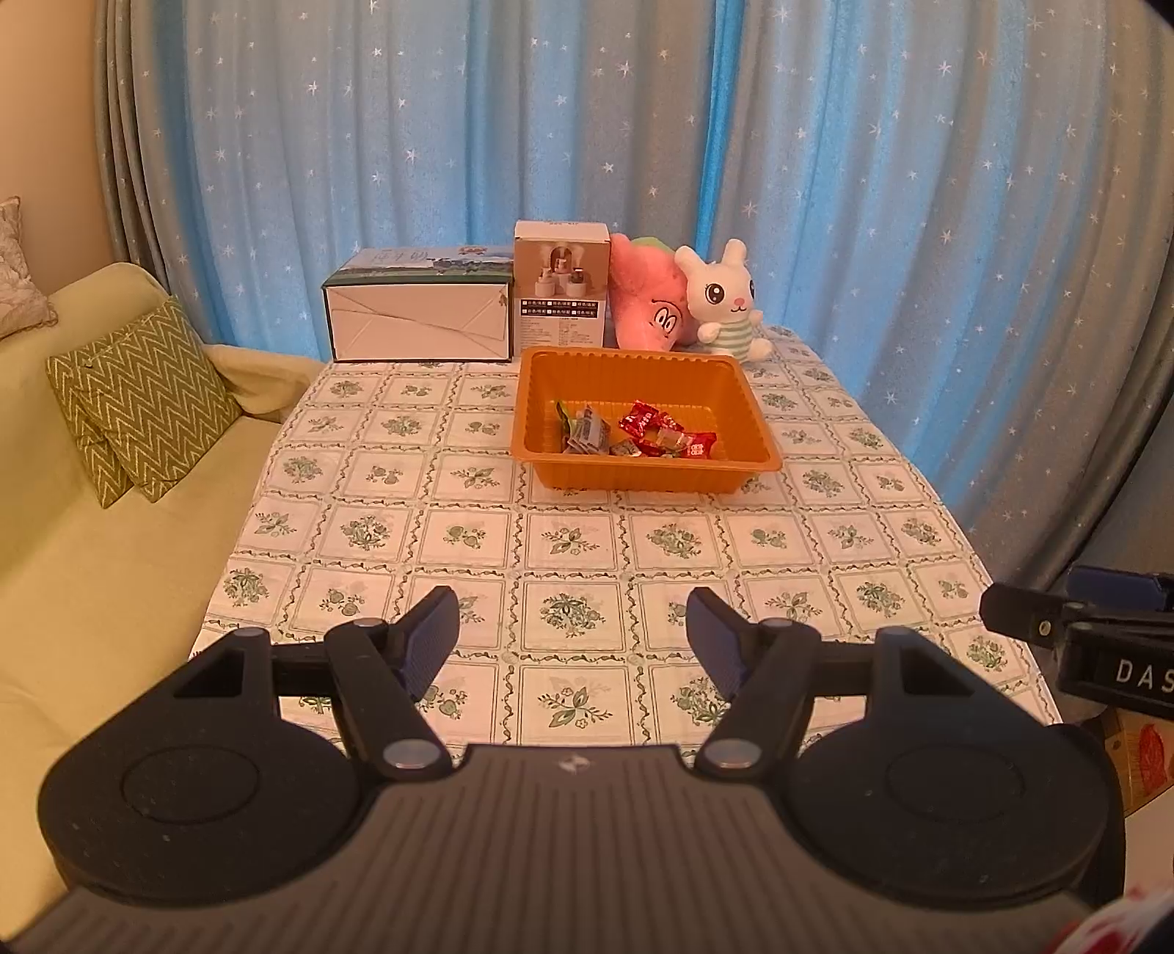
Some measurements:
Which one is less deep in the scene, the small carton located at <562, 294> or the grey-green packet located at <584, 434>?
the grey-green packet
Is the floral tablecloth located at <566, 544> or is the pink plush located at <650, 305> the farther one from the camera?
the pink plush
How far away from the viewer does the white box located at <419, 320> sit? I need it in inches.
29.2 inches
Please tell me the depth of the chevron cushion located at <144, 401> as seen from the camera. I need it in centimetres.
94.8 centimetres
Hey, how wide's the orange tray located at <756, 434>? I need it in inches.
10.8 inches
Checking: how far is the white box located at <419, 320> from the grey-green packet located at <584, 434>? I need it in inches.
13.0 inches
